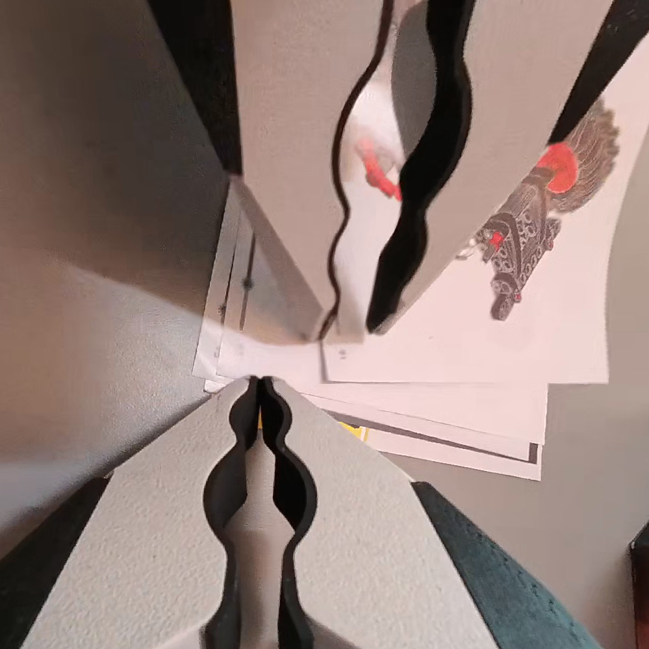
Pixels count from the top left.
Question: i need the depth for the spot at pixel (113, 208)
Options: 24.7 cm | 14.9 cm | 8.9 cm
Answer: 14.9 cm

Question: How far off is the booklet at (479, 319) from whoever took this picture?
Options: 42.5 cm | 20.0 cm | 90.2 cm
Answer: 20.0 cm

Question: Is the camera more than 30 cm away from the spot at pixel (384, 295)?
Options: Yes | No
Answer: No

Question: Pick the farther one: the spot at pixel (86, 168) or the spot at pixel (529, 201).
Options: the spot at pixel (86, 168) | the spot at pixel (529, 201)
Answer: the spot at pixel (529, 201)

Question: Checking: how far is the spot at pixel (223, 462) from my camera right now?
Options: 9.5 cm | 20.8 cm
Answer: 9.5 cm

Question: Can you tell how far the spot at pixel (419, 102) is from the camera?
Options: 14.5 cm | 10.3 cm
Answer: 14.5 cm

